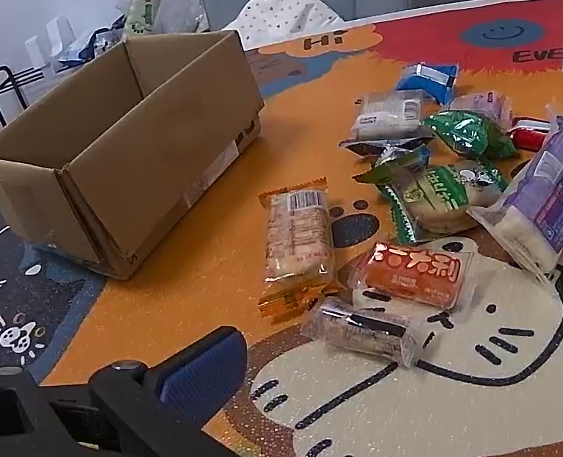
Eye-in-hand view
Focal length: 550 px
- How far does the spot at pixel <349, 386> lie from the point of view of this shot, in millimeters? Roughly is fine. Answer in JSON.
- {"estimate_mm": 277}
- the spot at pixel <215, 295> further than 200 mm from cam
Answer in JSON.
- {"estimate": true}
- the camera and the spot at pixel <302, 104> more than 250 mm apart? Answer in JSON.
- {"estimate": true}
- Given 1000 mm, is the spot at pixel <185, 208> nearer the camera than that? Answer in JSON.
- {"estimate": true}
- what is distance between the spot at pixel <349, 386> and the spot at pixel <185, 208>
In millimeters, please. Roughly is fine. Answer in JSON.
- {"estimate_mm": 217}
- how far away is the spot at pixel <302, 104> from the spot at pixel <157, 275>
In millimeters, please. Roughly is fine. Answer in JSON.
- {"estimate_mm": 241}
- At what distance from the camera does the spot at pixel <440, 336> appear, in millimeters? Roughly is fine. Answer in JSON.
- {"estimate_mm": 282}
